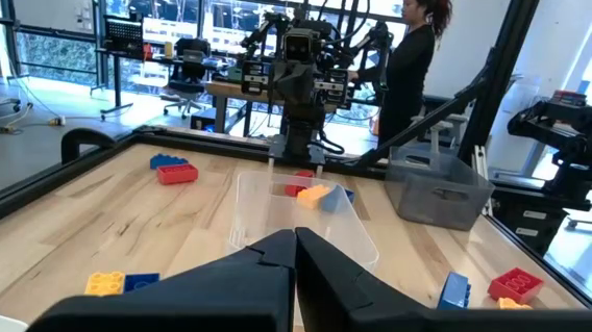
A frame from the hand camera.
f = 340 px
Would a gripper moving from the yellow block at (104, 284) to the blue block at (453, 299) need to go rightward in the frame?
yes
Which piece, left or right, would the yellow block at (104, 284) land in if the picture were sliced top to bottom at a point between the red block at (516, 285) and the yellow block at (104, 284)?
left
